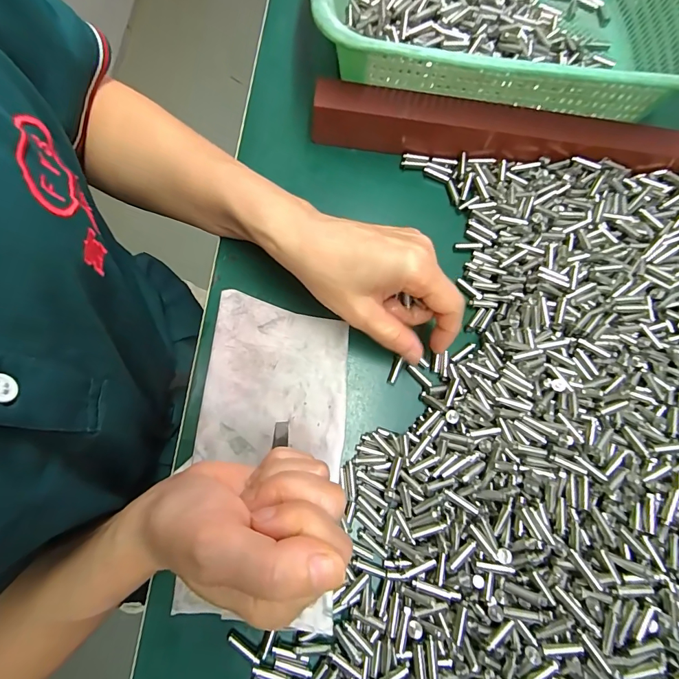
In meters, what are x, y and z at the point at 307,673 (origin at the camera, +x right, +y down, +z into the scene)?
(-0.017, 0.182, 0.210)

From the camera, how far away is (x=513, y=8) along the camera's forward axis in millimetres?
325

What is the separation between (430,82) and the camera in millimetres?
279

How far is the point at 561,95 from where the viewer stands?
28.0 cm

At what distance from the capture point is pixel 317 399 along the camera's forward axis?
0.834 feet

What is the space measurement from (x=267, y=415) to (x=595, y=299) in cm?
24.4

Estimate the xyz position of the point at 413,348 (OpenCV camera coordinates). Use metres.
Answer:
(0.047, 0.006, 0.245)

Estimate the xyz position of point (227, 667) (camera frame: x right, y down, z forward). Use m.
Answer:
(-0.061, 0.179, 0.211)

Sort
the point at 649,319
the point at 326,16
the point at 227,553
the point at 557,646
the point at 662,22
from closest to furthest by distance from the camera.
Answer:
1. the point at 227,553
2. the point at 557,646
3. the point at 326,16
4. the point at 649,319
5. the point at 662,22

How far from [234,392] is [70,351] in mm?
101

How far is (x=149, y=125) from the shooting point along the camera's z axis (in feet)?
0.839

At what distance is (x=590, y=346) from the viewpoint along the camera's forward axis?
265 millimetres

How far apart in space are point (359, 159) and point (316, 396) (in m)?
0.202

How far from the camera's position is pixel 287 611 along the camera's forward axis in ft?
0.482

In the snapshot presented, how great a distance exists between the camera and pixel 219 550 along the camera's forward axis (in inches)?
5.47

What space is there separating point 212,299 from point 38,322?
0.122m

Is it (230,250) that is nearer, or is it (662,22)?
(230,250)

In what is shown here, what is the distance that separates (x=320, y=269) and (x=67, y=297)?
0.121m

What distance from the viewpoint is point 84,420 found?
0.175 m

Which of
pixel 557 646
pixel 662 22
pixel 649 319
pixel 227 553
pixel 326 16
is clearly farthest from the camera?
pixel 662 22

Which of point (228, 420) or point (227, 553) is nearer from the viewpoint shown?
point (227, 553)

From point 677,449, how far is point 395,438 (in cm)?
16.6
